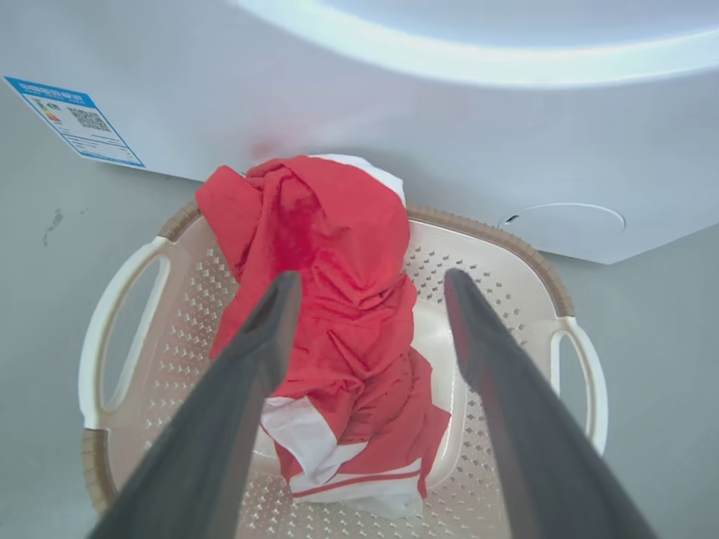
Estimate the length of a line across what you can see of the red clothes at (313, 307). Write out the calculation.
True size ~ 26.9 cm
Edges: (282, 158), (354, 503)
Apparent size = sqrt((354 - 282)**2 + (503 - 158)**2) = 352 px
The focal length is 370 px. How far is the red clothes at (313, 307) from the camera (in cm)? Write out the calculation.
Depth = focal length * true size / apparent size = 370 * 26.9 / 352 = 28.3 cm
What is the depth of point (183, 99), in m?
0.28
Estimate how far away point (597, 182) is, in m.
0.29
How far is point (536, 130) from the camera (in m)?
0.25
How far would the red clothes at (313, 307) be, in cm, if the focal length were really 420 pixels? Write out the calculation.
Depth = focal length * true size / apparent size = 420 * 26.9 / 352 = 32.1 cm
